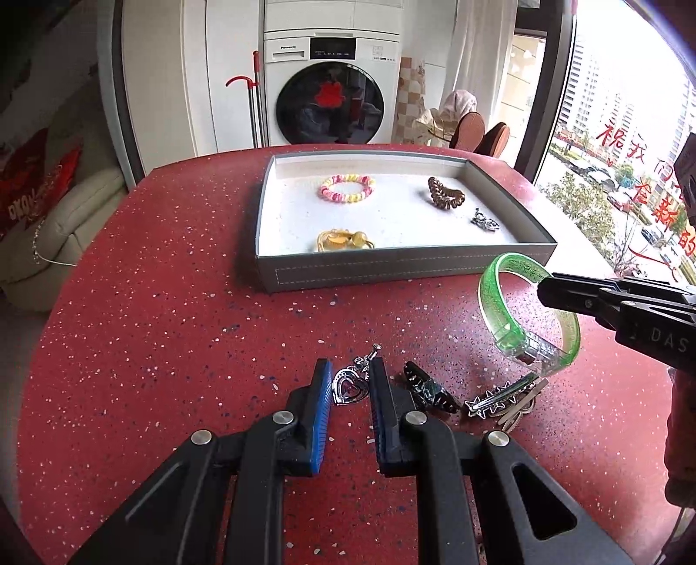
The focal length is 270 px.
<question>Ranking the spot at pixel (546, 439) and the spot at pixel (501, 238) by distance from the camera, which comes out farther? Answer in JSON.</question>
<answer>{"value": "spot at pixel (501, 238)"}</answer>
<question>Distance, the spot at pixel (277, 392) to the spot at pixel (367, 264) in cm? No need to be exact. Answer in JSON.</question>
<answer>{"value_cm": 11}</answer>
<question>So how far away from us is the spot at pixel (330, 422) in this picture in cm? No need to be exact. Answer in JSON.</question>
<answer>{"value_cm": 14}</answer>
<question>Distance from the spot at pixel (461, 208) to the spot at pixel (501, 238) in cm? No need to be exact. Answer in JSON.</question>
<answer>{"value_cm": 6}</answer>
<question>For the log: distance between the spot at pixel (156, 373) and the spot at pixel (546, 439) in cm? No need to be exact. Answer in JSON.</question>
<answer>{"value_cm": 28}</answer>
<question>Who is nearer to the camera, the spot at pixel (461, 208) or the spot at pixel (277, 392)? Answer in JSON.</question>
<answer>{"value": "spot at pixel (277, 392)"}</answer>
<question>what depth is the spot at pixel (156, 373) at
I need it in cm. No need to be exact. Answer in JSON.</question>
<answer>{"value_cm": 15}</answer>
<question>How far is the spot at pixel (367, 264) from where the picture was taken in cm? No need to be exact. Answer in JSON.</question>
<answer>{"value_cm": 19}</answer>
